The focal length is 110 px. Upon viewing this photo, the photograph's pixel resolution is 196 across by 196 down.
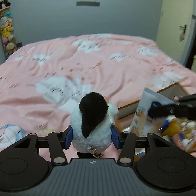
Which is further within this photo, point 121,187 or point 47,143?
point 47,143

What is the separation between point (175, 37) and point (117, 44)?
1693mm

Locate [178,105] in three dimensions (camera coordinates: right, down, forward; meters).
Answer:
(0.142, 0.013, 0.160)

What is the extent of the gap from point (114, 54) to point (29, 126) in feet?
2.415

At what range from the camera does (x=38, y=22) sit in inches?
58.50

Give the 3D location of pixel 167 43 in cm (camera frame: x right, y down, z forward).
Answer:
(152.6, -118.2, 188.5)

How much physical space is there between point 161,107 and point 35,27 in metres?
2.274

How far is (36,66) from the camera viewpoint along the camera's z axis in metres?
0.581

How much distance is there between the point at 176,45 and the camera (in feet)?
5.490

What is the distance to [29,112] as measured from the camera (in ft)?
1.043

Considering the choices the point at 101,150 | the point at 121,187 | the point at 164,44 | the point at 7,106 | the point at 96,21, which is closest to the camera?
the point at 121,187

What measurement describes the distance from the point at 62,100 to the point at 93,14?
1985 mm

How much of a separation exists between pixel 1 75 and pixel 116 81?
0.670 m

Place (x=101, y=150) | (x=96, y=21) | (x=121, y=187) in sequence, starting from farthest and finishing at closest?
(x=96, y=21), (x=101, y=150), (x=121, y=187)

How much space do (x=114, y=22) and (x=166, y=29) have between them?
3.868 feet

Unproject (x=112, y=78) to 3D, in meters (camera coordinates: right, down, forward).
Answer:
(0.065, -0.085, 0.484)

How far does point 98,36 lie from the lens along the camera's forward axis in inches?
41.99

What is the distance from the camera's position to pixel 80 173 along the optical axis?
0.047 m

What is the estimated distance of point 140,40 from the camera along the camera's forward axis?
1.179 m

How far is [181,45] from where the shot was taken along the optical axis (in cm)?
153.8

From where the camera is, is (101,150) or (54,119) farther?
(54,119)

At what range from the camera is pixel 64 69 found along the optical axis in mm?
588
